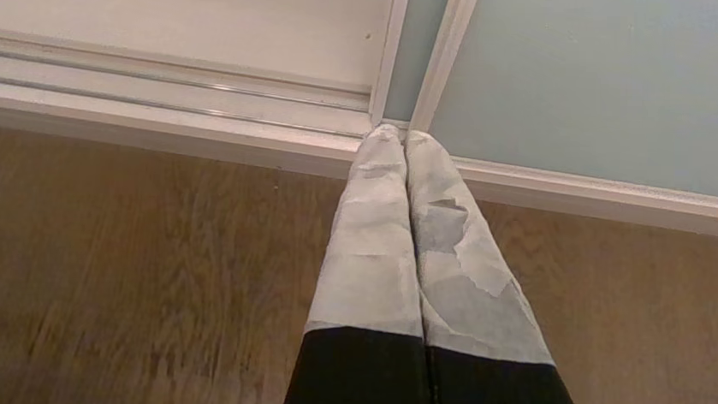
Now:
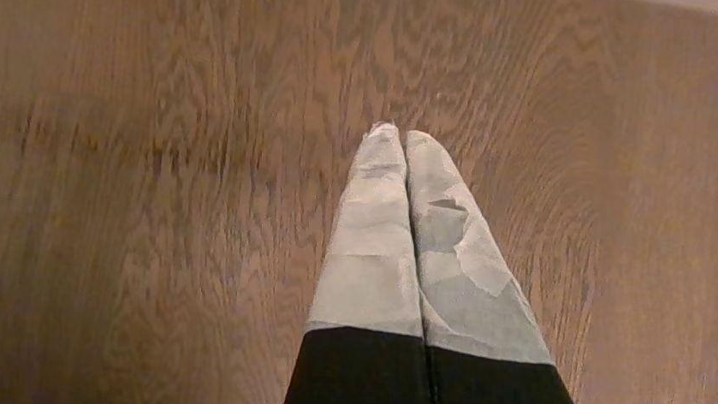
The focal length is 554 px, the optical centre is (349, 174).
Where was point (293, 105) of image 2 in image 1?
[281, 310]
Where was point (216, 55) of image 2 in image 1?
[214, 267]
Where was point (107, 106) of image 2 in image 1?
[113, 313]
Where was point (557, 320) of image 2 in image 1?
out of view
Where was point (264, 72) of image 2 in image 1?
[256, 281]
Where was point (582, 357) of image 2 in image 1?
out of view
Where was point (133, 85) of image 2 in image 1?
[138, 294]
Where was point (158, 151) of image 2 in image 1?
[156, 354]
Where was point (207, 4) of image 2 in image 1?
[209, 224]
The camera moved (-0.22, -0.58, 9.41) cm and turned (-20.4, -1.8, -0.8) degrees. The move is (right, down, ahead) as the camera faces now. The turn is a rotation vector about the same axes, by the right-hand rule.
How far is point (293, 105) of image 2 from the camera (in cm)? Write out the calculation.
Match in image 1: (281, 310)
Lens distortion: small
Corrected for the turn = (281, 310) rotated by (20.4, 1.8, 0.8) degrees = (300, 109)
Shift in x = 300 − 293 = 7 px, too small to triangulate
Depth ≈ 60.9 cm
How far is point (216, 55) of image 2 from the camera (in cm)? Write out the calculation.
Match in image 1: (214, 267)
Lens distortion: small
Corrected for the turn = (214, 267) rotated by (20.4, 1.8, 0.8) degrees = (232, 66)
Shift in x = 232 − 216 = 16 px
Pixels from centre = 232 − 349 = -117 px
Depth = (focal length × move right − pixels from centre × move ahead) ÷ shift = (554 × (-0.22) − (-117) × 9.41) ÷ 16 = (-121.88 − (-1100.97)) ÷ 16 = 979.09 ÷ 16 = 61.2 cm
